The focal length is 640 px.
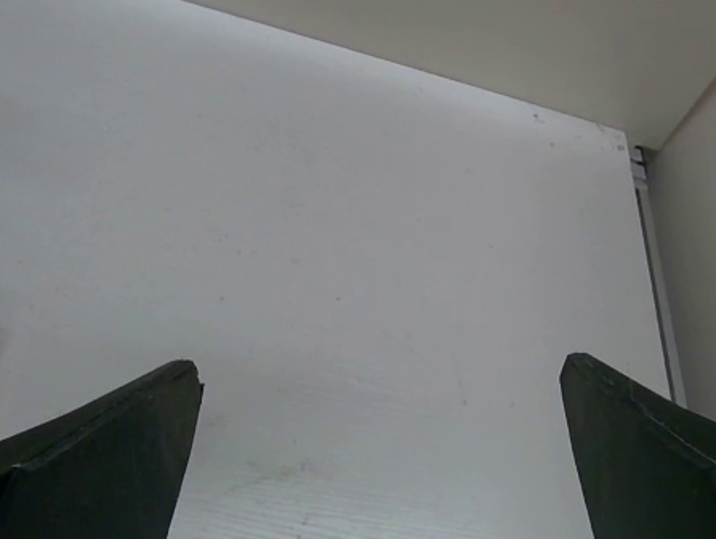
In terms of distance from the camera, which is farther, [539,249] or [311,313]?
[539,249]

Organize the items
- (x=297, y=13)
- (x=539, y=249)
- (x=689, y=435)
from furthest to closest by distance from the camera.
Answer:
(x=297, y=13), (x=539, y=249), (x=689, y=435)

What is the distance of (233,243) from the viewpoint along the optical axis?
0.501 meters

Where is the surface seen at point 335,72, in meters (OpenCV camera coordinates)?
(-0.022, -0.198, 0.650)

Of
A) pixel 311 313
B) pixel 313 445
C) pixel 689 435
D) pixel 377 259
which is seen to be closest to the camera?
pixel 689 435

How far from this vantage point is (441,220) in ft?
1.842

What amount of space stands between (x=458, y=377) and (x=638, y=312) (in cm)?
19.4

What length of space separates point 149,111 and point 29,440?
51.1 cm

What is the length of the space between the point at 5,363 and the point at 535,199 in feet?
1.496

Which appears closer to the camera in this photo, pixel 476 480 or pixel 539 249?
pixel 476 480

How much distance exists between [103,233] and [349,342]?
0.200 metres

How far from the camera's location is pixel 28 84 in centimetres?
55.3

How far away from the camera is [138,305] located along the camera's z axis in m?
0.452

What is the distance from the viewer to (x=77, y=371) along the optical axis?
417 mm

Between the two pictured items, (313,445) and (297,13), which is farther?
(297,13)

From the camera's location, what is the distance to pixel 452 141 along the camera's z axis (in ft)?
2.057

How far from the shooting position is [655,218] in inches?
26.73

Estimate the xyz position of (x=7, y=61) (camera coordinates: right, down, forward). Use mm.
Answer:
(-300, -177, 565)

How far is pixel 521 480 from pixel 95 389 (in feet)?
0.952

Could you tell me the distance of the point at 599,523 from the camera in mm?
119

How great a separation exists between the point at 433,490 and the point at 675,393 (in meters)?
0.247

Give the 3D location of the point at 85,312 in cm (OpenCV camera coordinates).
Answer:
(-18.5, 2.9, 44.2)

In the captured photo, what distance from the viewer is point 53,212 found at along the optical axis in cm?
48.4
